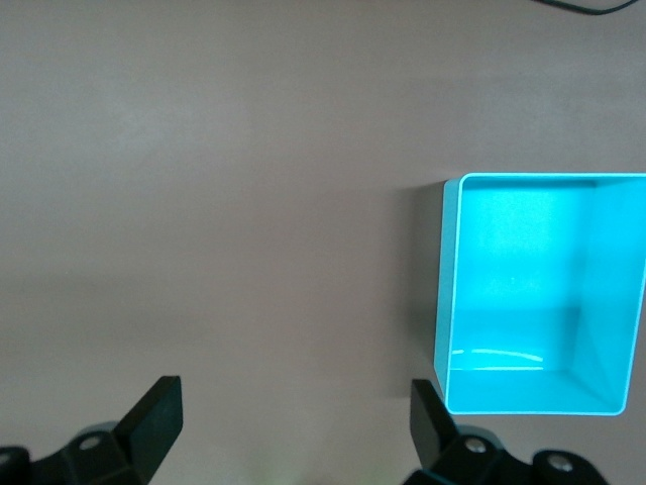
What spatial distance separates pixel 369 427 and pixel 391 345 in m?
0.151

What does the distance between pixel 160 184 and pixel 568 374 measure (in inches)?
27.41

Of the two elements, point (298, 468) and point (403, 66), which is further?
point (298, 468)

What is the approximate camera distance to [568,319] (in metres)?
0.610

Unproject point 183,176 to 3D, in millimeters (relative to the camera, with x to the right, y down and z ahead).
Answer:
(-209, -100, 572)

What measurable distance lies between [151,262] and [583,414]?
660 millimetres

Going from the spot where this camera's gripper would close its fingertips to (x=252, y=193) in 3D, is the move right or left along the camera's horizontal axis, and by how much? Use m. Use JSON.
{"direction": "left", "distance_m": 0.096}

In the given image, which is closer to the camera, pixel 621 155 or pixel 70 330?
pixel 621 155

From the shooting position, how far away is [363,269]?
0.596 m

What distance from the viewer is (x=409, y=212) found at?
0.579m

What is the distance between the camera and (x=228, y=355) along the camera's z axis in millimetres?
625

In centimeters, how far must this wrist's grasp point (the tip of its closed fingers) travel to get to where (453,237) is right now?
39.4

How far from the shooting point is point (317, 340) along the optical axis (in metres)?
0.618

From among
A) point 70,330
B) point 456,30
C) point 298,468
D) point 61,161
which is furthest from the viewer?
point 298,468

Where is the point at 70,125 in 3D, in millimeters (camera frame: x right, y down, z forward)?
(-370, -172, 561)

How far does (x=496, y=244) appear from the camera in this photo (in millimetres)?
587

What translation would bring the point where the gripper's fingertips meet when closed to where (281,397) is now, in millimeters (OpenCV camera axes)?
(-62, 191, 474)

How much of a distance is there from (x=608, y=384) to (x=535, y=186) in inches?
11.96

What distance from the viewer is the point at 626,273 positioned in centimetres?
52.7

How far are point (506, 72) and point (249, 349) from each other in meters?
0.558

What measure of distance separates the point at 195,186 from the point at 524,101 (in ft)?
1.600

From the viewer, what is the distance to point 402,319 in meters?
0.610

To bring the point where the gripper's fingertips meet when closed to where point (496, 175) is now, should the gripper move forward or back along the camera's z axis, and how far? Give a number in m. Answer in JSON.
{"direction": "forward", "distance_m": 0.315}

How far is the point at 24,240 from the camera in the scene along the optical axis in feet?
1.947

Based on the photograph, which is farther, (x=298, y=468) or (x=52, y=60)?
(x=298, y=468)

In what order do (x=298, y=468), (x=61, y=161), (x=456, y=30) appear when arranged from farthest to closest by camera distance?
1. (x=298, y=468)
2. (x=61, y=161)
3. (x=456, y=30)

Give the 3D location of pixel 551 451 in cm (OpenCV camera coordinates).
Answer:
(5.9, 5.4, 10.1)
